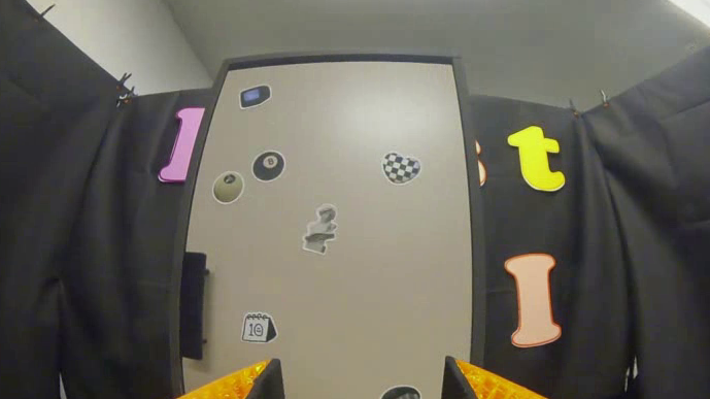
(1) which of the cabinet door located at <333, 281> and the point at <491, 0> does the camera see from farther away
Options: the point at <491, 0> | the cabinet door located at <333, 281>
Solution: the point at <491, 0>
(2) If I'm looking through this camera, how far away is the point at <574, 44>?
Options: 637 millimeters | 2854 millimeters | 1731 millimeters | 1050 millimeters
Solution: 1731 millimeters
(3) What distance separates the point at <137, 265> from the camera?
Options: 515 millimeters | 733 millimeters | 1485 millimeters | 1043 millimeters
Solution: 733 millimeters
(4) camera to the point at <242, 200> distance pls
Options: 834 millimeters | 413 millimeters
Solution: 413 millimeters
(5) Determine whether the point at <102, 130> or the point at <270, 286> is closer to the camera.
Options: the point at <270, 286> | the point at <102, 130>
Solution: the point at <270, 286>
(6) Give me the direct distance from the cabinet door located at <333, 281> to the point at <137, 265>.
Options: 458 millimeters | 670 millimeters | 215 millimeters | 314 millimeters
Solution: 670 millimeters
